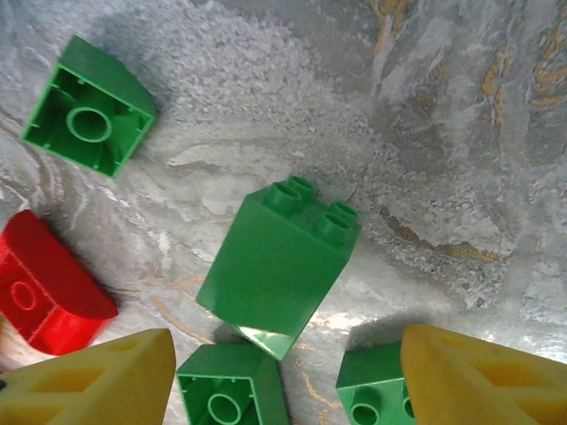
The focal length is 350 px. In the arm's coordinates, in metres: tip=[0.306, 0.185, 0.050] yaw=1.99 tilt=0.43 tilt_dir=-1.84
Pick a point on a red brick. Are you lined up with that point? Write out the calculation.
Red brick: at (49, 283)
Spot straight below the gripper: (290, 340)
Error right in the picture ~ -0.107 m
Error up in the picture ~ 0.001 m
Picture right, in the arm's axes = (cos(yaw), sin(yaw)) = (cos(1.99), sin(1.99)) = (-0.407, 0.913)
Picture up, in the arm's axes = (-sin(yaw), cos(yaw)) = (-0.913, -0.407)
Move = error right * picture right + error up * picture up = -0.107 * (-0.407, 0.913) + 0.001 * (-0.913, -0.407) = (0.043, -0.098) m
New position = tip + move = (0.306, 0.185) + (0.043, -0.098) = (0.349, 0.087) m
Length of the move = sqrt(0.043**2 + (-0.098)**2) = 0.107 m
Lined up (within 0.02 m)? 0.107 >= 0.02, so no
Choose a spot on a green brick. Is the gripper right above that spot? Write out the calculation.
Green brick: at (279, 262)
Spot straight below the gripper: (290, 340)
Error right in the picture ~ -0.002 m
Error up in the picture ~ 0.023 m
Picture right, in the arm's axes = (cos(yaw), sin(yaw)) = (cos(1.99), sin(1.99)) = (-0.407, 0.913)
Picture up, in the arm's axes = (-sin(yaw), cos(yaw)) = (-0.913, -0.407)
Move = error right * picture right + error up * picture up = -0.002 * (-0.407, 0.913) + 0.023 * (-0.913, -0.407) = (-0.020, -0.011) m
New position = tip + move = (0.306, 0.185) + (-0.020, -0.011) = (0.286, 0.174) m
Length of the move = sqrt((-0.020)**2 + (-0.011)**2) = 0.023 m
Lined up (within 0.02 m)? 0.023 >= 0.02, so no
